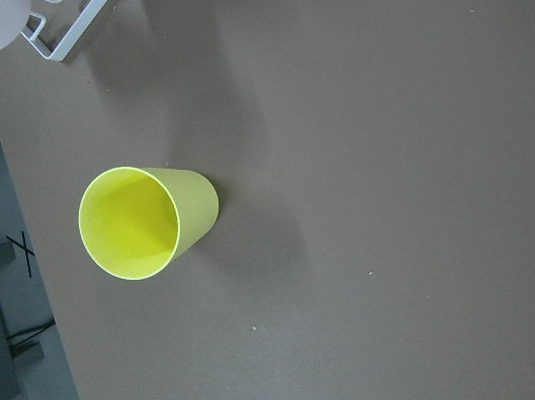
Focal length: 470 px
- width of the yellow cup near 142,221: 96 mm
